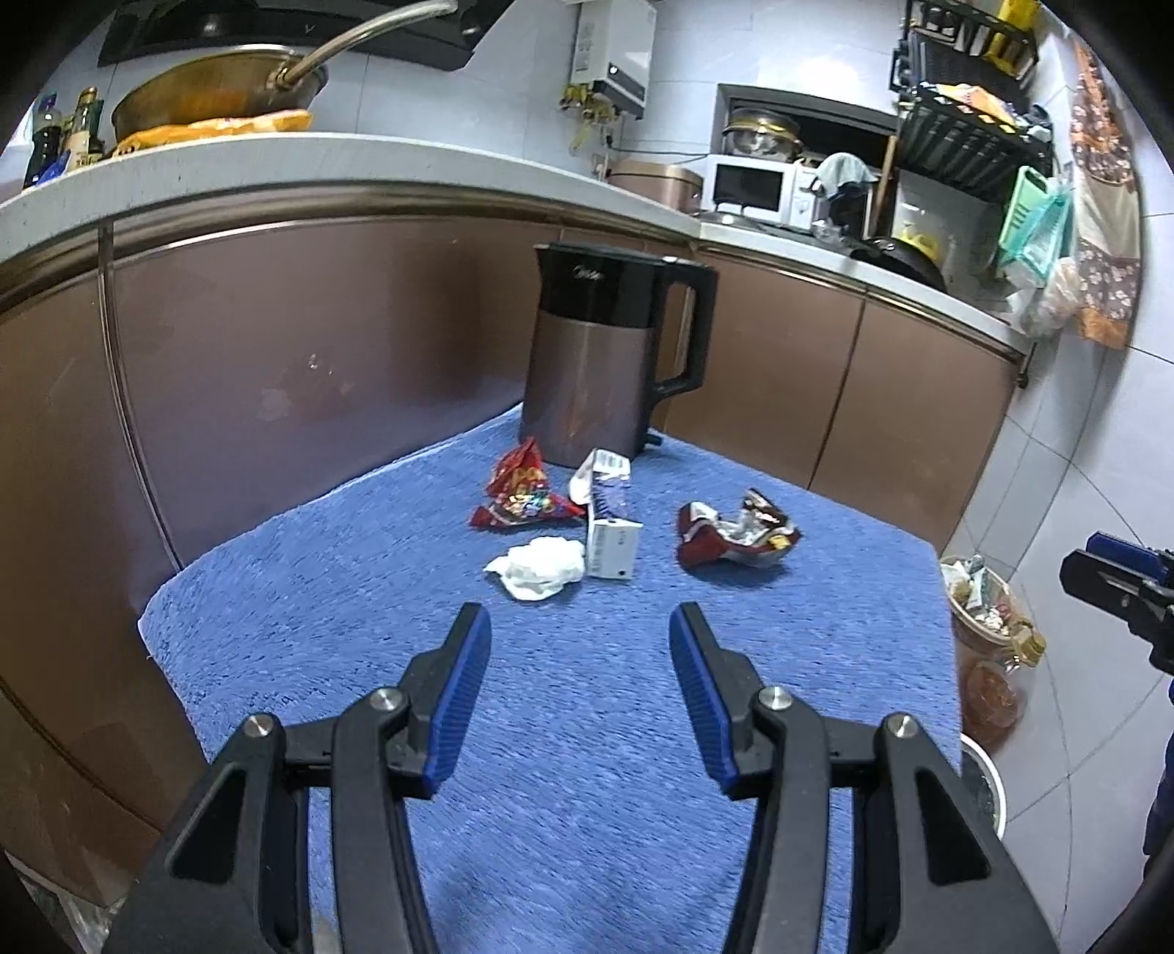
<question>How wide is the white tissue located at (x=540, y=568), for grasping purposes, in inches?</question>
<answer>1.7 inches or so.</answer>
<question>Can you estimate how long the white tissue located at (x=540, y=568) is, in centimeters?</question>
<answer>Somewhere around 6.6 centimeters.</answer>
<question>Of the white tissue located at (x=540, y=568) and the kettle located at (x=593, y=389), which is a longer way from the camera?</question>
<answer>The kettle is further.</answer>
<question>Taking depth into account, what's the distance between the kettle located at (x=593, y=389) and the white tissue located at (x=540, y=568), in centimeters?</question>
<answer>Around 22.0 centimeters, point to point.</answer>
